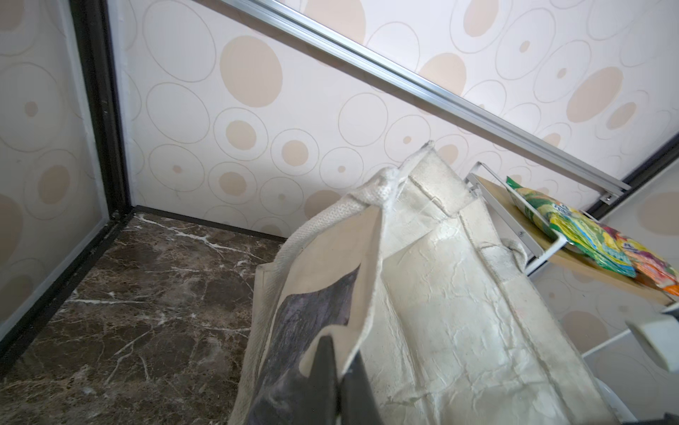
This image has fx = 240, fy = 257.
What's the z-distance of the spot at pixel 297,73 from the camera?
428 millimetres
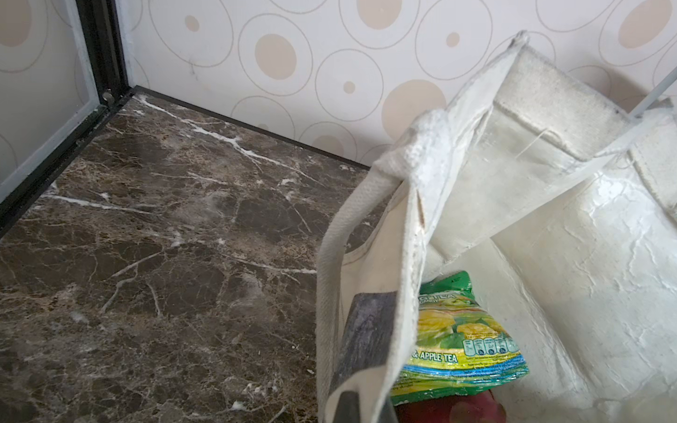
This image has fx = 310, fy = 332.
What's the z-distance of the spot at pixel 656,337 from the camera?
205 millimetres
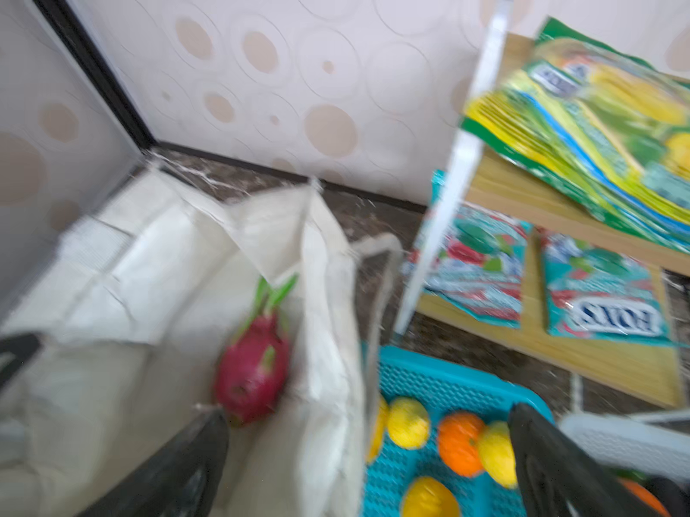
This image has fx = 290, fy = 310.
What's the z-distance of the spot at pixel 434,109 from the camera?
455 millimetres
